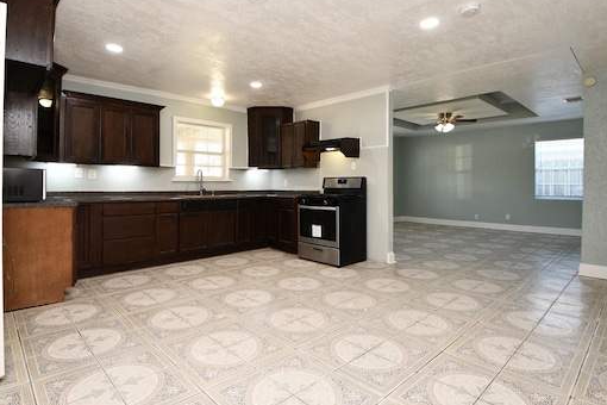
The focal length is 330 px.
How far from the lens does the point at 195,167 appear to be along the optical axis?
540 centimetres

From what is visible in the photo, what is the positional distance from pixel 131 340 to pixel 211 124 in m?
3.91

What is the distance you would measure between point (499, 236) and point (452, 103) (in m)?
3.11

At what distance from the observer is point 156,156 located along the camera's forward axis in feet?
15.5

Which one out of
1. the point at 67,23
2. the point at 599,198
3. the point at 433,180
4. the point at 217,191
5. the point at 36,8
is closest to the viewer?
the point at 36,8

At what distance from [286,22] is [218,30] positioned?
63 centimetres

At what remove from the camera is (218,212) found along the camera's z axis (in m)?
4.93

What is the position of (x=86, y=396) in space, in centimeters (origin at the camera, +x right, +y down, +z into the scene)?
(-111, 97, 172)

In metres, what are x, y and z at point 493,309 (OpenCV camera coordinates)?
(1.66, 0.92, 3.03)

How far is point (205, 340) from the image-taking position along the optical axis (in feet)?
7.72

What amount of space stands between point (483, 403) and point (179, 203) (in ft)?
12.8

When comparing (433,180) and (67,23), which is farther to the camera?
(433,180)

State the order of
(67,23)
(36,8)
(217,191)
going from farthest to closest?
(217,191) → (67,23) → (36,8)

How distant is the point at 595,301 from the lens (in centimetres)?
327

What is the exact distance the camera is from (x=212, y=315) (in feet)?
9.11

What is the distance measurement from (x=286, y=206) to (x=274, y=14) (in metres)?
3.11

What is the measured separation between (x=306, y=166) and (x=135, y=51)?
299 cm

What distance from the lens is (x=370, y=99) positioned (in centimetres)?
485

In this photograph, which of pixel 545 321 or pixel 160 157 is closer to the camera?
pixel 545 321

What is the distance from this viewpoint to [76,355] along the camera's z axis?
2103 millimetres

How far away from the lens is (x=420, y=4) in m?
2.44

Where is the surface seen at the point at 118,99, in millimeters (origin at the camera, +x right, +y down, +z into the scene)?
(-2520, -1407, 4342)

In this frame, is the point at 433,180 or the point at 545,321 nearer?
the point at 545,321
